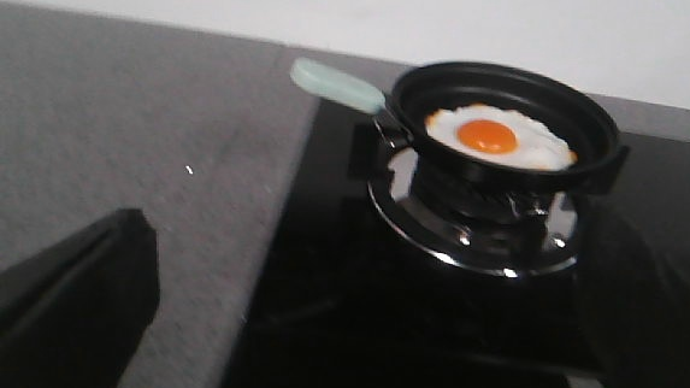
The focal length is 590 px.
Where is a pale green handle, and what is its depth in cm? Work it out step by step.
Pixel: (338, 86)
Endpoints: (290, 68), (384, 106)
Size in pixels = √((384 − 290)² + (106 − 68)²) = 101 px
Actual size ≈ 6.5 cm
Depth = focal length × actual size ÷ size in pixels = 590 × 6.5 ÷ 101 = 38.0 cm
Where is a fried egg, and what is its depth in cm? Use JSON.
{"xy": [499, 137], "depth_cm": 41.5}
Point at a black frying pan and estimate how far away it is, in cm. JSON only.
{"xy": [482, 82], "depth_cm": 50.8}
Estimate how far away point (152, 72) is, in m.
0.59
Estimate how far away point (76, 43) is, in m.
0.62
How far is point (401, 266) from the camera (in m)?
0.39
